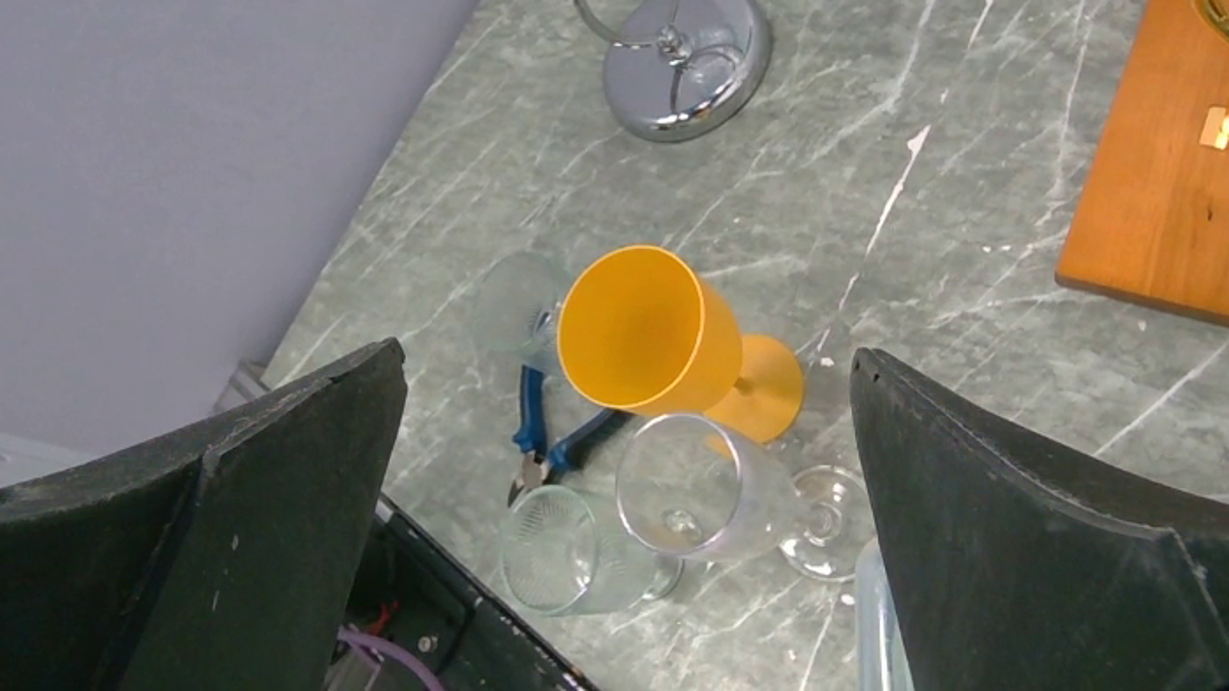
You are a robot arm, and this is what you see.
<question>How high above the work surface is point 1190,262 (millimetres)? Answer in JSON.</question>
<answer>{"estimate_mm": 20}</answer>
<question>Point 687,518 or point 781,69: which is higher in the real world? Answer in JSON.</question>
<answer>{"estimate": "point 687,518"}</answer>
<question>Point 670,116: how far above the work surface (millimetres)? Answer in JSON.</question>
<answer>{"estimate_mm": 16}</answer>
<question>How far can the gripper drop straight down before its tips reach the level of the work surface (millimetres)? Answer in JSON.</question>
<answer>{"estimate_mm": 356}</answer>
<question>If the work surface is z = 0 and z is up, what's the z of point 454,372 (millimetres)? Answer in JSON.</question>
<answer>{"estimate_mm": 0}</answer>
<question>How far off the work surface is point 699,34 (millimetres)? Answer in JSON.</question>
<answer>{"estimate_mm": 20}</answer>
